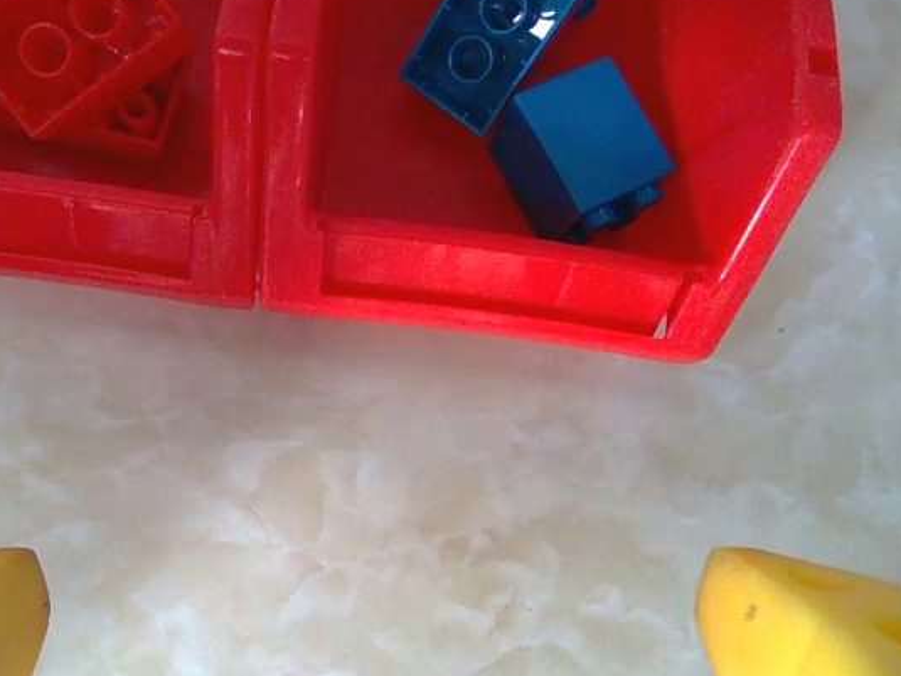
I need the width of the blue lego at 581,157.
About 42 mm
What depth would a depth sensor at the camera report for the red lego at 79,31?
About 164 mm
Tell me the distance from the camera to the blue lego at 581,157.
About 180 mm
